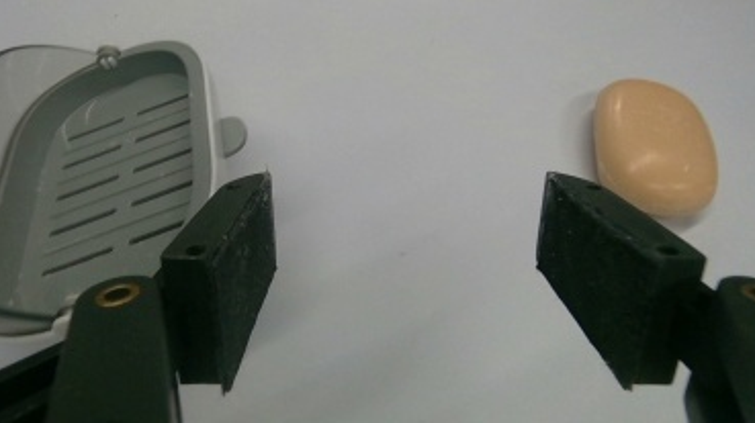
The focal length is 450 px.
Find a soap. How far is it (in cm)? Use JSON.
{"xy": [657, 162], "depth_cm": 20.9}
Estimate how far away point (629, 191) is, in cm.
20.9
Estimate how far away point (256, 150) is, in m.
0.23
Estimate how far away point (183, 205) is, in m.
0.15
